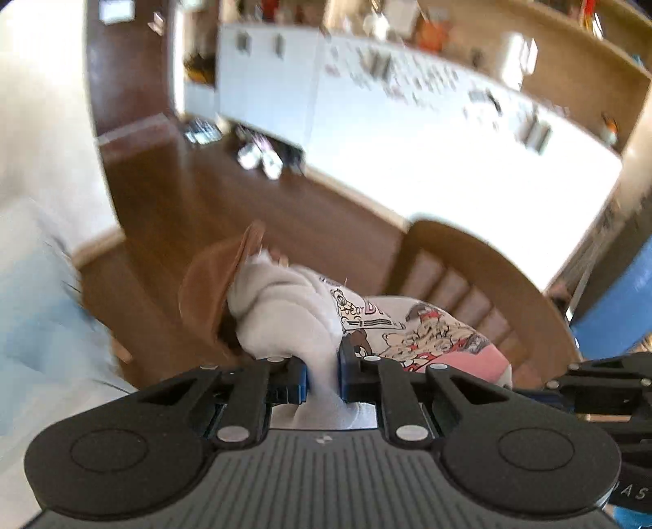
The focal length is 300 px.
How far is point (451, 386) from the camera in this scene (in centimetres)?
8.0

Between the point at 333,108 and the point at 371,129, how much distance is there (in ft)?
0.904

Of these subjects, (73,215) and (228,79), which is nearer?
(73,215)

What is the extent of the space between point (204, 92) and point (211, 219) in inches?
60.86

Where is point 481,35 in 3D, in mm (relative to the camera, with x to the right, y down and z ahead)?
(835, -1243, 1095)

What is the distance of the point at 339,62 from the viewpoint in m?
1.415

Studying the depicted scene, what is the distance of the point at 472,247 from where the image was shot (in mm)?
456

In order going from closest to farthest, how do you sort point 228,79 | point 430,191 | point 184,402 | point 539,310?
1. point 184,402
2. point 539,310
3. point 430,191
4. point 228,79

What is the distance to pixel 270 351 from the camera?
0.382 ft

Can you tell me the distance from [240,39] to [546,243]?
2347 mm

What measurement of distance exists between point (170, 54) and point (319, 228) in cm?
231.6

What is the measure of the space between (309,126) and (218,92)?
1007mm

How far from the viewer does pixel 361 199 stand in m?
1.852

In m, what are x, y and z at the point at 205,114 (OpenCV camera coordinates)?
(-1.087, -1.409, 2.380)

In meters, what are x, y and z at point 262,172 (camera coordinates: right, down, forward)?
(-0.418, -0.646, 1.949)

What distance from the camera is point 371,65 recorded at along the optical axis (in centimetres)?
132.9

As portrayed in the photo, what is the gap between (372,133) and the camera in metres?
1.569

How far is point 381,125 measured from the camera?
150.6 centimetres

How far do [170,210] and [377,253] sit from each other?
45.63 inches

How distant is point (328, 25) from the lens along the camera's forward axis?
1.329m

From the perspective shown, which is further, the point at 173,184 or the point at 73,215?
the point at 173,184

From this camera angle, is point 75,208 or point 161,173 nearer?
point 75,208

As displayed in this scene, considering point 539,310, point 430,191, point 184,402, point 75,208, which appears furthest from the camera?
point 430,191
